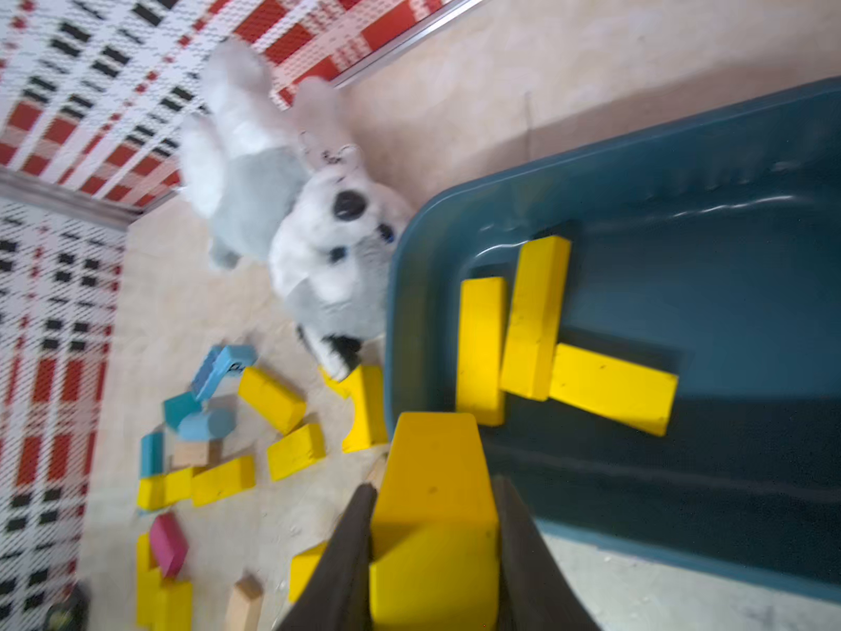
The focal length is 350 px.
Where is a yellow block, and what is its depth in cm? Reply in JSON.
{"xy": [430, 453], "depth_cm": 9.4}
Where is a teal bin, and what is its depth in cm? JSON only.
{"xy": [633, 143], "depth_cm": 15.7}
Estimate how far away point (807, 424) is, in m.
0.160
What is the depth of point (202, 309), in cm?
46.9
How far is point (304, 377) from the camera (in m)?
0.347
